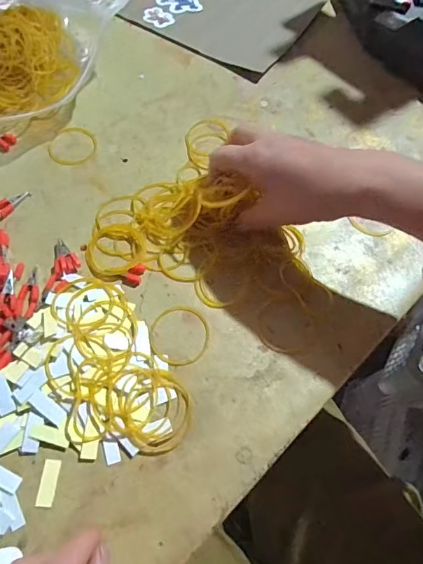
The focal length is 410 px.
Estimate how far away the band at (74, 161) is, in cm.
41.7
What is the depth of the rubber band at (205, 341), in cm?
33.9
